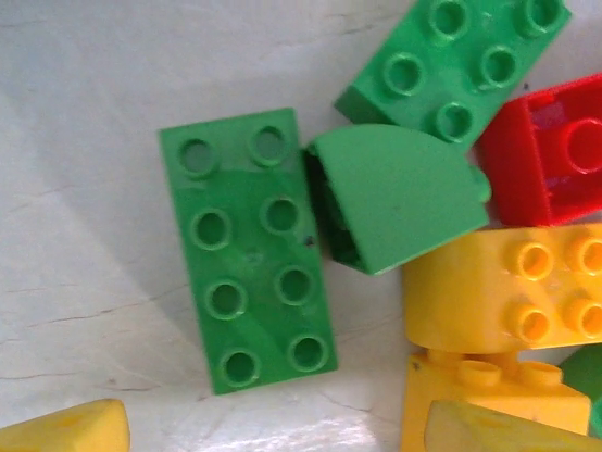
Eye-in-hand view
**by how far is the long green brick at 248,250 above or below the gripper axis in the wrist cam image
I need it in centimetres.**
up 3.2 centimeters

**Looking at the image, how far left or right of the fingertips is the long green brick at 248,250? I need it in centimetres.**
left 0.7 centimeters

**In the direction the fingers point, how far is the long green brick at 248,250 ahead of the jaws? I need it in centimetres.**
about 2.0 centimeters

